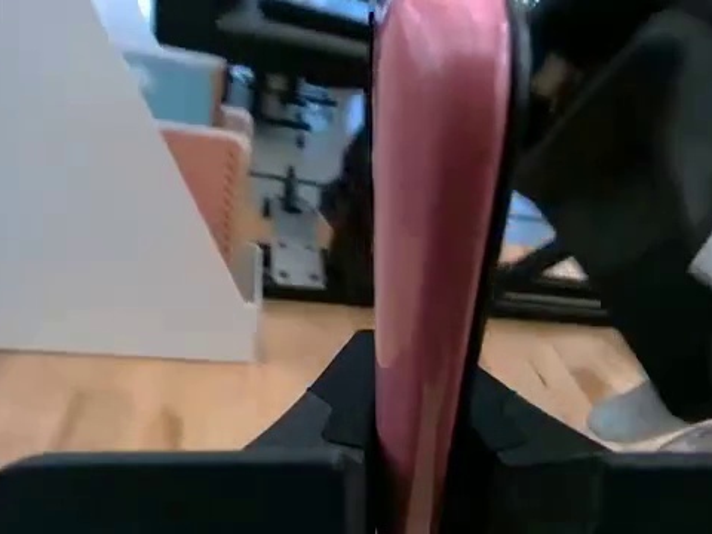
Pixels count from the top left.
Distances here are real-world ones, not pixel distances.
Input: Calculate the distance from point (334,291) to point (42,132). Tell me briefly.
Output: Between point (334,291) and point (42,132), the distance is 11.2 in.
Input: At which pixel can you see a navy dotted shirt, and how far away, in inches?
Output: This image doesn't seem to have a navy dotted shirt in it.
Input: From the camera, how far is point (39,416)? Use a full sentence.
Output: The distance between the camera and point (39,416) comes out to 12.4 in.
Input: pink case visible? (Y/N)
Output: Y.
